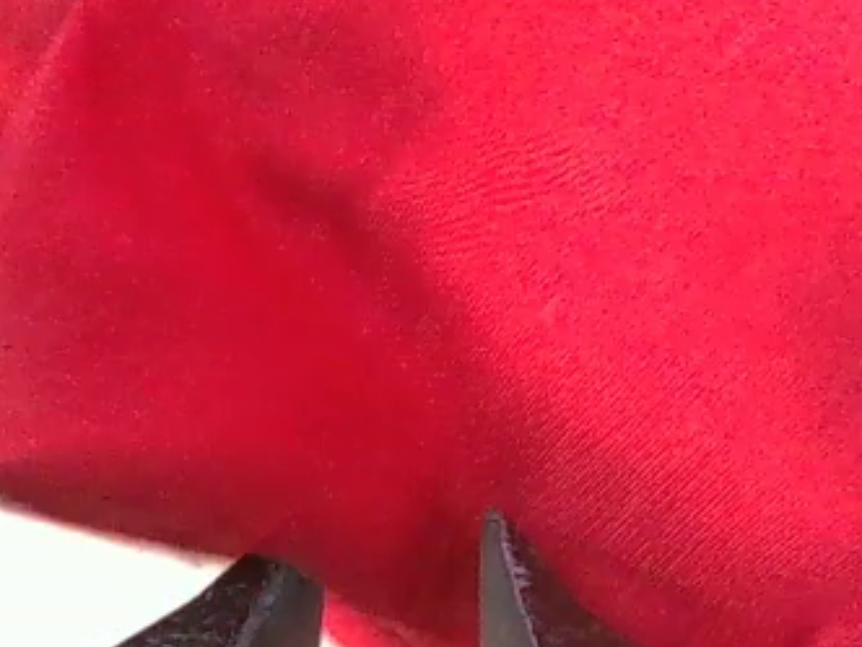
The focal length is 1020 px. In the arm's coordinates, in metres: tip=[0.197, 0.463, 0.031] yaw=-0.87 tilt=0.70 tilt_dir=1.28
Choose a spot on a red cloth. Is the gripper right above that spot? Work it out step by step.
Red cloth: pixel (751, 185)
Spot straight below the gripper: (397, 539)
Offset right in the image ≈ 0.045 m
Offset up in the image ≈ 0.051 m
Image right, in the arm's axes = (cos(yaw), sin(yaw)) = (cos(-0.87), sin(-0.87)) = (0.645, -0.764)
Image up, in the arm's axes = (-sin(yaw), cos(yaw)) = (0.764, 0.645)
Move = offset right * image right + offset up * image up = 0.045 * (0.645, -0.764) + 0.051 * (0.764, 0.645) = (0.068, -0.001) m
Target = tip + move = (0.197, 0.463) + (0.068, -0.001) = (0.265, 0.462) m
Length of the move = sqrt(0.068^2 + (-0.001)^2) = 0.068 m
Lined up (within 0.02 m)? 0.068 >= 0.02, so no
